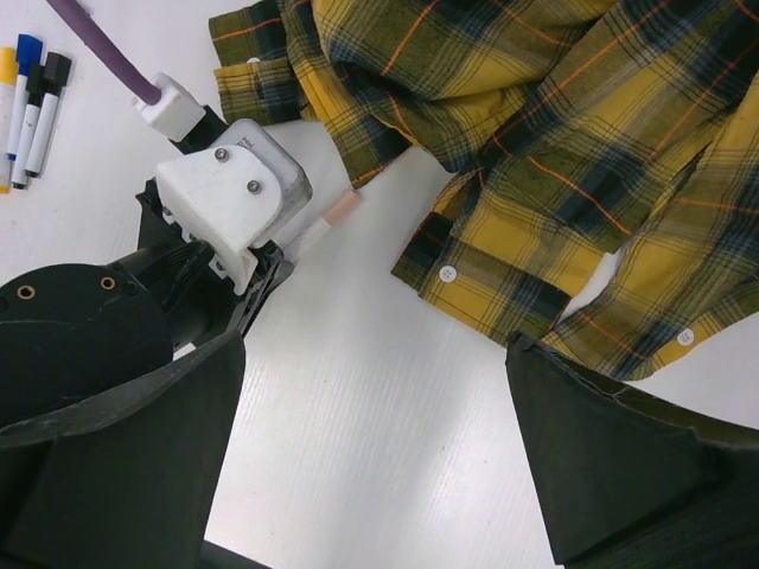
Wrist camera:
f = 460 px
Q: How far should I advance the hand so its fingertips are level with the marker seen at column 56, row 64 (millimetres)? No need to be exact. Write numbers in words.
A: two hundred ninety-eight millimetres
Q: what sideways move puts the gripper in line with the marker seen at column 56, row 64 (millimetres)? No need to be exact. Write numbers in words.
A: two hundred sixty-two millimetres to the left
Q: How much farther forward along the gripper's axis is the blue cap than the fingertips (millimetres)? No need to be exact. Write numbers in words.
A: three hundred sixteen millimetres
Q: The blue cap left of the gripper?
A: yes
